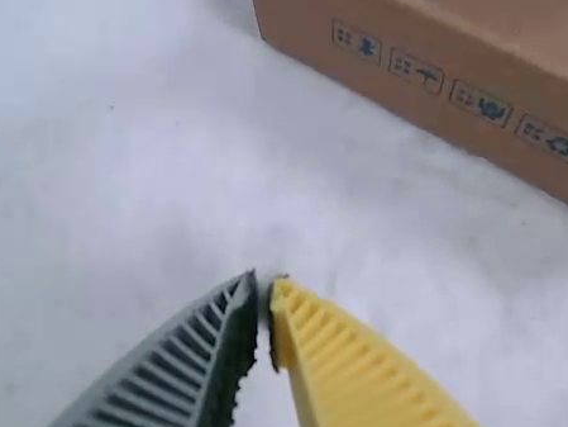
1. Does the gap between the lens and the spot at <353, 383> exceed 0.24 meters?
No
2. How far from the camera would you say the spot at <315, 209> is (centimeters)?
18.3 centimeters
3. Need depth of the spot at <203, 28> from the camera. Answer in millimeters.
218 millimeters
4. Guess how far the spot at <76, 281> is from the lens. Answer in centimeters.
17.8 centimeters
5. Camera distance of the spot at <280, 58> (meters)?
0.210 meters
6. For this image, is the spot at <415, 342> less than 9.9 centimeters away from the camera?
No
